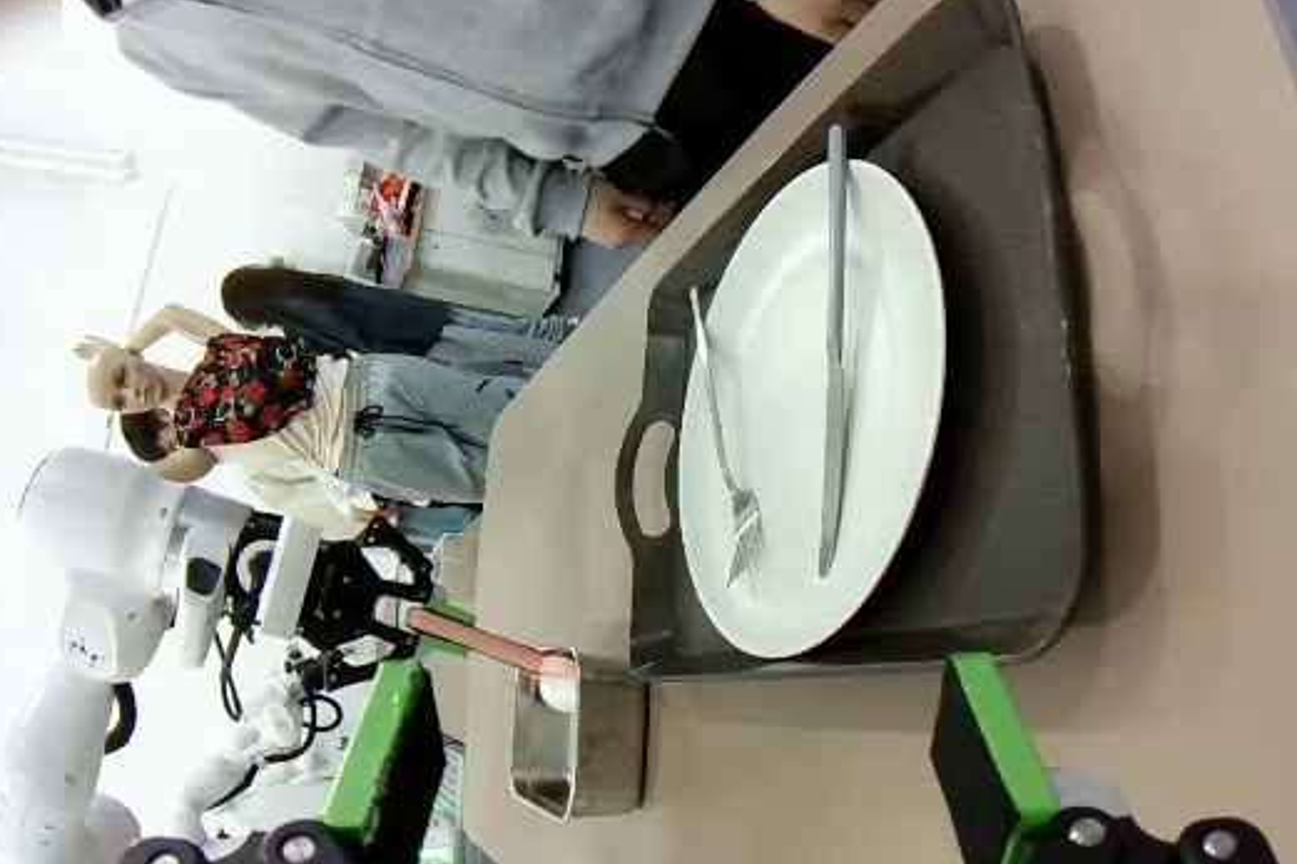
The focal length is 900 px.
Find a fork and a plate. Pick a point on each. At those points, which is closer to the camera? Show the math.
Fork: at (743, 504), depth ~ 50.6 cm
Plate: at (782, 608), depth ~ 44.4 cm
Comparison: 44.4 < 50.6
Closer: plate
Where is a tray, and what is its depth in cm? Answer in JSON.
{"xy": [947, 110], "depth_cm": 40.1}
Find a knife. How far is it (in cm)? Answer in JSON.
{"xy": [837, 135], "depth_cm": 43.1}
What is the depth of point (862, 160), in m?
0.46
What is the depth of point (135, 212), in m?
4.52
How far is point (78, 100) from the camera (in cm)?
410.8
